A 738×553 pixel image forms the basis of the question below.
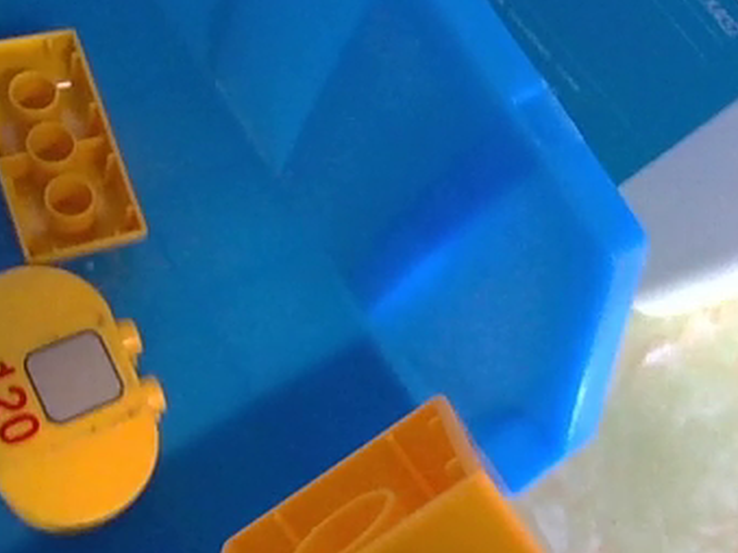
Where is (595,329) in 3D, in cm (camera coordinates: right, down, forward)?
(4.7, 1.1, 17.9)

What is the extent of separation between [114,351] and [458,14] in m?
0.11

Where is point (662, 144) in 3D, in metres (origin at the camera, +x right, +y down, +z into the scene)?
(0.080, -0.036, 0.235)

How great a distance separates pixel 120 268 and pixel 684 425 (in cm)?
19.4

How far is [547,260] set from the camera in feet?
0.59

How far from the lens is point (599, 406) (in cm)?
20.4

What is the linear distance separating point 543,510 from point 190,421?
113 mm

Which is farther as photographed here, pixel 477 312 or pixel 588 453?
pixel 588 453

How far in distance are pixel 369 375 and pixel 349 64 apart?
96mm

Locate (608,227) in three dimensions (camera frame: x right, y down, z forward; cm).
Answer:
(4.7, -0.9, 16.8)

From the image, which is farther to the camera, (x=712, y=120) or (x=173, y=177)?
(x=173, y=177)

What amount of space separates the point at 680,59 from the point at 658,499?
0.14 meters

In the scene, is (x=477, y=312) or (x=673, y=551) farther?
(x=673, y=551)

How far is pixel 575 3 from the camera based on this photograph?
229 mm

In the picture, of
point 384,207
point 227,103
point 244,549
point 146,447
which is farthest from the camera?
point 227,103

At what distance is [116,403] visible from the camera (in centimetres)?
20.1

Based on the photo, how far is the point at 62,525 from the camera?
19.1cm

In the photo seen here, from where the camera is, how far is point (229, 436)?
0.24m

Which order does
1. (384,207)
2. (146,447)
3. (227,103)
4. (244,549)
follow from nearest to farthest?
(244,549) → (146,447) → (384,207) → (227,103)

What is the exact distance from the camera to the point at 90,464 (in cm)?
19.5

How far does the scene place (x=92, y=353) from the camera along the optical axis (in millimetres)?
204

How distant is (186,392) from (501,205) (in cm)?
10.9

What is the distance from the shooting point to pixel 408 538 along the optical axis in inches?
2.73
